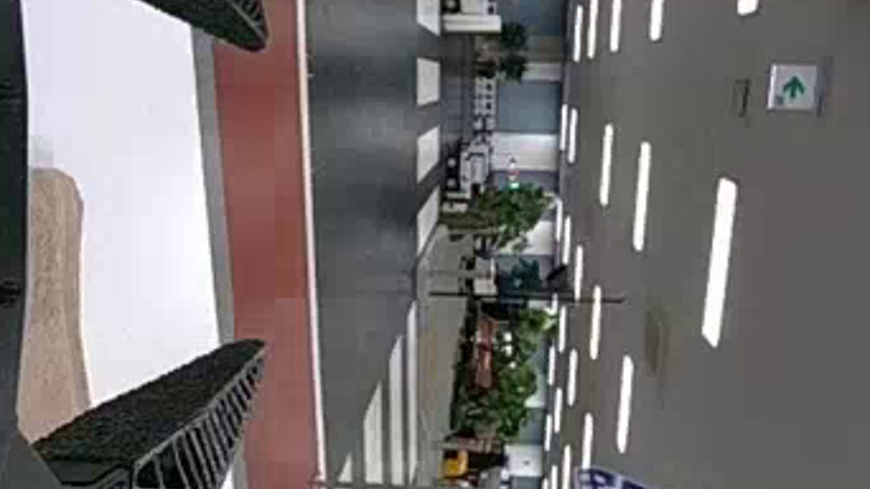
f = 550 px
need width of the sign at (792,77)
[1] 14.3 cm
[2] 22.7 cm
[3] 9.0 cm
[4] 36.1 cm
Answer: 2
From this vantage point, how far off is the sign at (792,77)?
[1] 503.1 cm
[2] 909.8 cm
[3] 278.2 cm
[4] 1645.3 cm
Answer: 3
